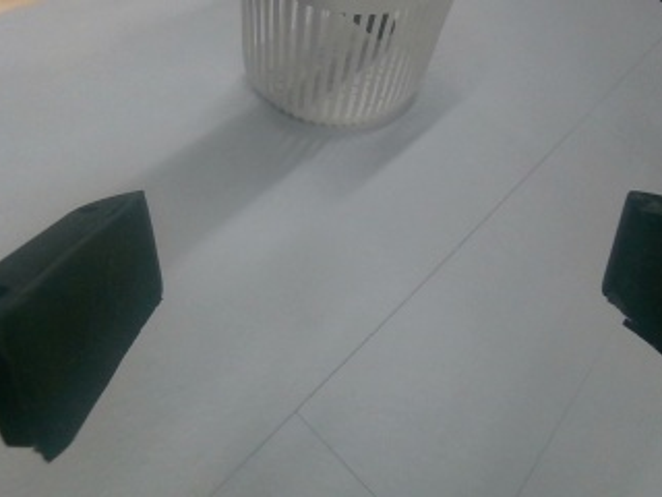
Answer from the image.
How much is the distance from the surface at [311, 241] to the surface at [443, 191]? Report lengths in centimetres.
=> 9.0
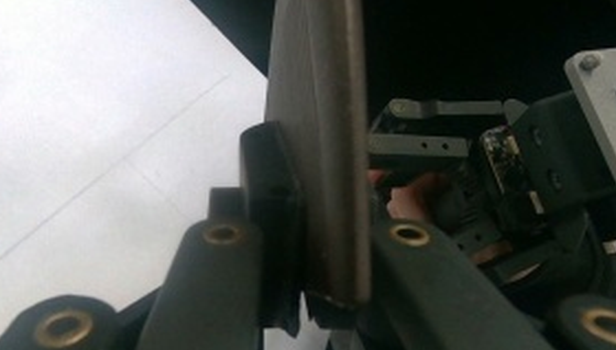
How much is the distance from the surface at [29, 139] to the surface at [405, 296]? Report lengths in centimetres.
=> 26.8
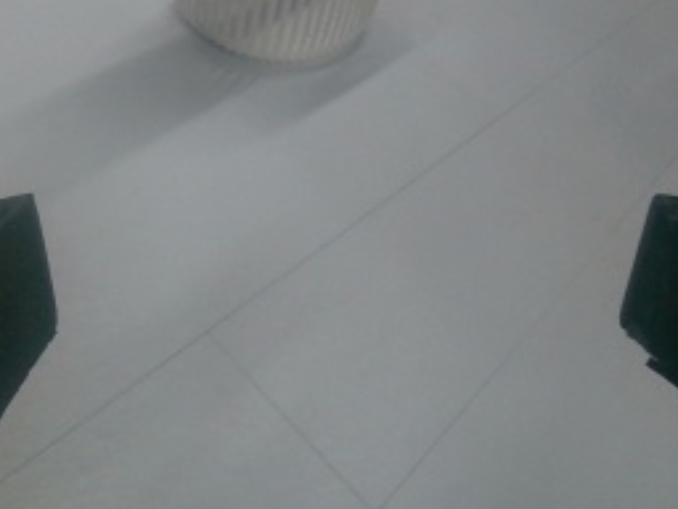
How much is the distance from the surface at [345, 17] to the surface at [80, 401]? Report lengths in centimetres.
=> 23.9
